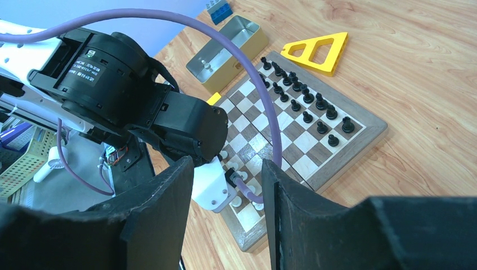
[request] What forward advance puts the fingertips level with the board at (315, 162)?
[reply] About 0.121 metres
[request] sideways offset the yellow triangle at (337, 39) vs gripper
[reply] Right 0.201 metres
[request] How far is the board at (315, 162) laterally from where the fingertips are?
[reply] Right 0.127 metres
[request] At what distance from the camera does the yellow triangle at (337, 39) appear?
[reply] About 0.466 metres
